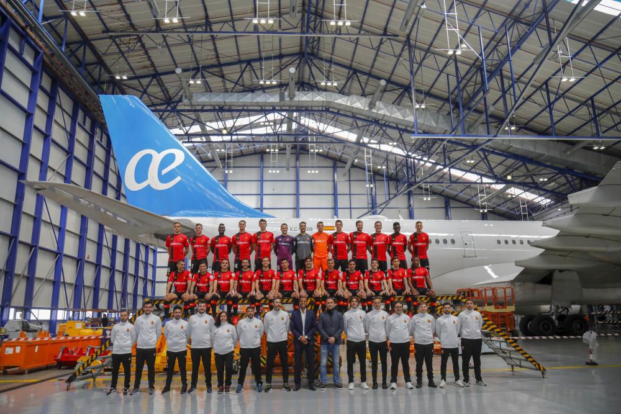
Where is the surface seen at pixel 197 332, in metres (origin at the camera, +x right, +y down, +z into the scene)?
(-2.21, 2.45, 8.36)

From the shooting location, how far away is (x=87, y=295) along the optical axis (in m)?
27.8

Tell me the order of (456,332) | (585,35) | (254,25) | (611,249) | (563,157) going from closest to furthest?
(456,332), (611,249), (585,35), (254,25), (563,157)

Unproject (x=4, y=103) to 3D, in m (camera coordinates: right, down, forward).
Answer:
(-13.90, -4.71, 19.45)

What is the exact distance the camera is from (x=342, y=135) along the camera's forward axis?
41125mm

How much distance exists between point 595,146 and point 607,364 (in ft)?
61.9

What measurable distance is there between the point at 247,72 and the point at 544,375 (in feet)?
92.0

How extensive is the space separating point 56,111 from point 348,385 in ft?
79.1

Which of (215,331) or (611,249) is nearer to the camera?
(215,331)

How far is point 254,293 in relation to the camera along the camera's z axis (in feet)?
32.1

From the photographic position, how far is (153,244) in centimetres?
1266

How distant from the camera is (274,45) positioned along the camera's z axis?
29375 millimetres

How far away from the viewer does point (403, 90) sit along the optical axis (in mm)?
30312

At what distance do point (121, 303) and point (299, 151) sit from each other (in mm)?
22925

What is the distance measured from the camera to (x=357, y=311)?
8.76 meters

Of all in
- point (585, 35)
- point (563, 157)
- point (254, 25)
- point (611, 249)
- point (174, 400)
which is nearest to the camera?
point (174, 400)

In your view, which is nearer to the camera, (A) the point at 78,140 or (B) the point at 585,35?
(B) the point at 585,35

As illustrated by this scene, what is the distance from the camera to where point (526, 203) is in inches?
1769

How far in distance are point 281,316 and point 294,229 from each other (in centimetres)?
707

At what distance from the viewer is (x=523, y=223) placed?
1808cm

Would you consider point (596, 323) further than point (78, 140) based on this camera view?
Yes

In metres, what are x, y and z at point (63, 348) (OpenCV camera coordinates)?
(-7.72, 4.43, 13.39)

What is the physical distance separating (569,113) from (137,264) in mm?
33274
